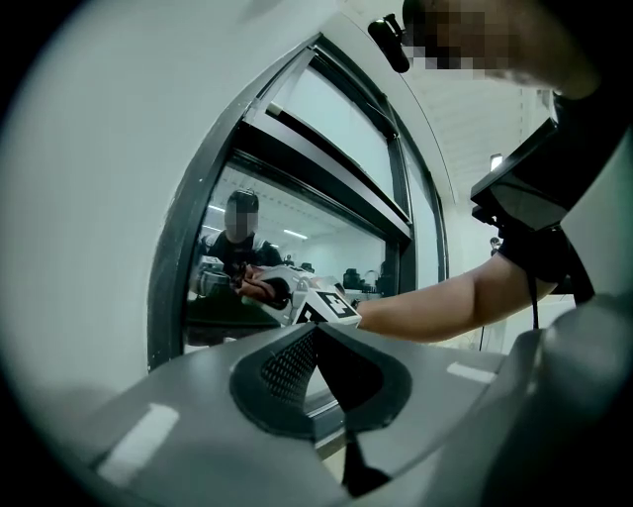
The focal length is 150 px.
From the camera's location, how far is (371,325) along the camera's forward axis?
235 millimetres

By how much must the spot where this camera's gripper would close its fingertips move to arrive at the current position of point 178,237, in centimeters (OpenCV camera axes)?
(-19.3, -7.2, 4.7)

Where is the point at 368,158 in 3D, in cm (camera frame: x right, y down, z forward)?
(28.2, -50.5, 71.7)

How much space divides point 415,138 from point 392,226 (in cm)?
212.0

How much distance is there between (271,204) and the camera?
410 mm

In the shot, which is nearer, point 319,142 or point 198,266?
point 198,266

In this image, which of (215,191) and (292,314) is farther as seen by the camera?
(215,191)

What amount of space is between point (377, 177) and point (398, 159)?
1.204ft

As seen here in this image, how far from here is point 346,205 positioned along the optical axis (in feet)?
1.763

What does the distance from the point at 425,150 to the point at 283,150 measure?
8.764 ft

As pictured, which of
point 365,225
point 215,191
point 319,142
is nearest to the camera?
point 215,191

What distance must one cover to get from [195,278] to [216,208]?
0.164 meters

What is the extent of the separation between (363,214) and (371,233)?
170 millimetres

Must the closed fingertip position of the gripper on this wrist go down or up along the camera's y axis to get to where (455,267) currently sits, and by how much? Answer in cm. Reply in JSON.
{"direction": "down", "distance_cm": 25.6}

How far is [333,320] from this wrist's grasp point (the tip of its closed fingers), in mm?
54

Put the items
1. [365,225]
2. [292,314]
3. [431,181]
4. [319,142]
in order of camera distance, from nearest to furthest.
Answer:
[292,314]
[319,142]
[365,225]
[431,181]

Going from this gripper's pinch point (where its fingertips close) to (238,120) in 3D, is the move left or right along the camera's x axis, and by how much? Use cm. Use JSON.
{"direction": "left", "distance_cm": 15.7}

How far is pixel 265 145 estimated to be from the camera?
0.975 feet

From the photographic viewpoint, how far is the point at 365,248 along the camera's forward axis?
68.2 cm

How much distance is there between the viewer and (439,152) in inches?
68.09

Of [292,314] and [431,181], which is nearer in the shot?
[292,314]

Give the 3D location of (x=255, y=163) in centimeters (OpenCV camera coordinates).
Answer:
(-16.4, -23.5, 35.1)

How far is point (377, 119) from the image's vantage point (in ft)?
2.762

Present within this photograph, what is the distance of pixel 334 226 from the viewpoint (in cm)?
56.1

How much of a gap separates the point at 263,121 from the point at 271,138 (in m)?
0.047

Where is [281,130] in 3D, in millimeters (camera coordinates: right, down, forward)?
(-84, -288, 292)

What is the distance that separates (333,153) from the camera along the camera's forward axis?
0.402 m
